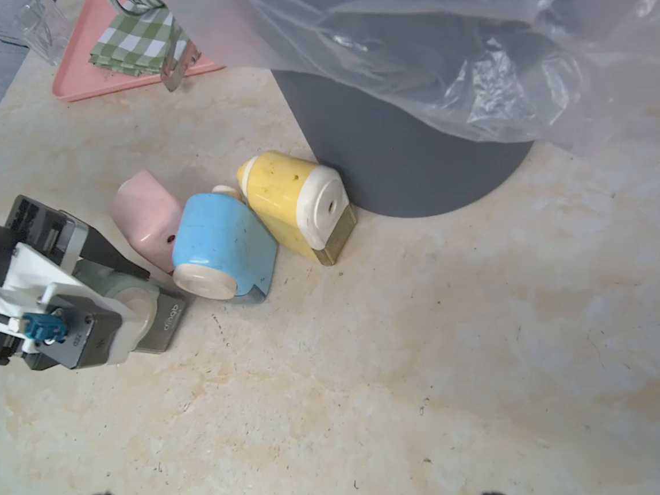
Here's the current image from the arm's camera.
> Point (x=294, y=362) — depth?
Its depth is about 0.303 meters.
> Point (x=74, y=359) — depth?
Its depth is about 0.201 meters.
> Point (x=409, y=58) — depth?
Its depth is about 0.139 meters.
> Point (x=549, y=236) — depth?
Its depth is about 0.295 meters.
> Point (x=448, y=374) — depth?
Its depth is about 0.274 meters.
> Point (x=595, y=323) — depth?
Its depth is about 0.265 meters.
